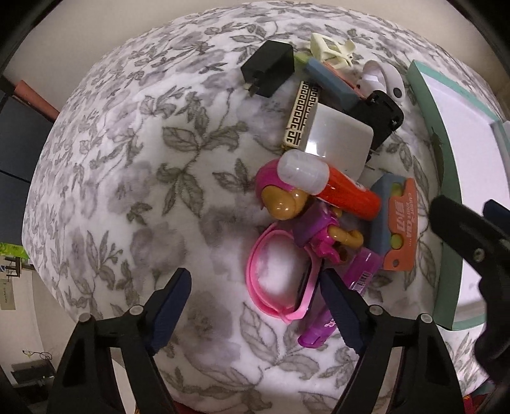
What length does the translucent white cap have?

approximately 2.7 cm

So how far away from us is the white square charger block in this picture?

approximately 10.2 cm

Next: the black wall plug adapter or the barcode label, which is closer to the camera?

the barcode label

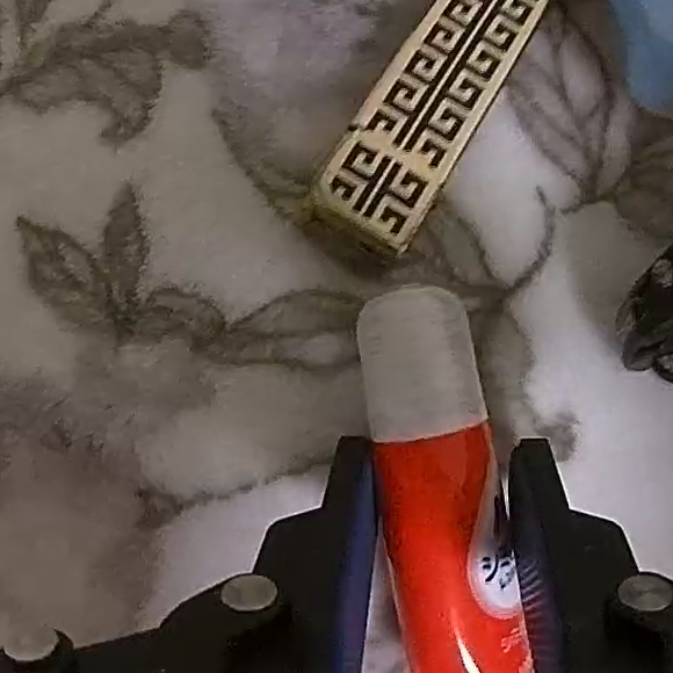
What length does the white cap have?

approximately 2.6 cm

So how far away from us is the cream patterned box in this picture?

approximately 13.0 cm

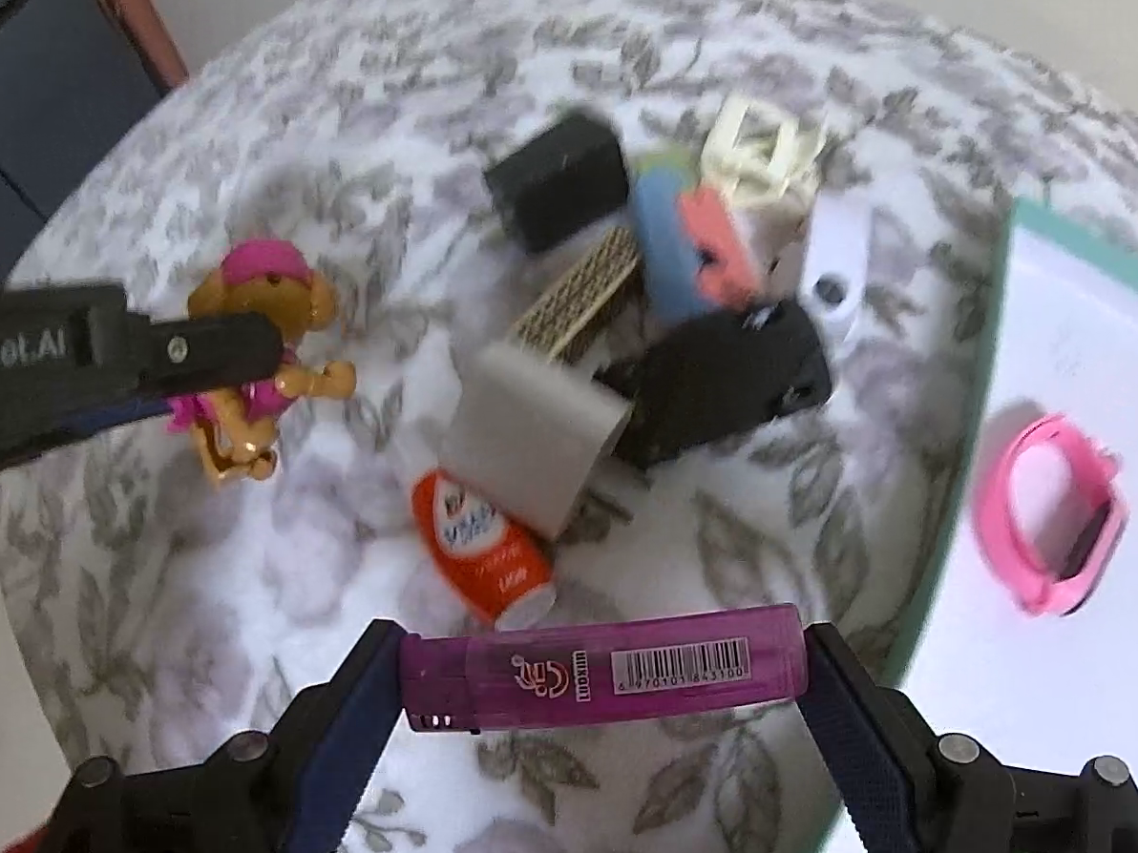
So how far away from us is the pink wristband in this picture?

approximately 14.9 cm

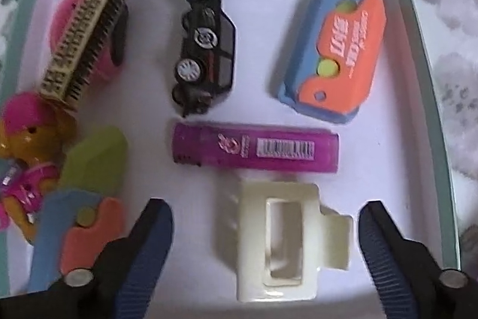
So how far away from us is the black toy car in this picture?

approximately 16.8 cm

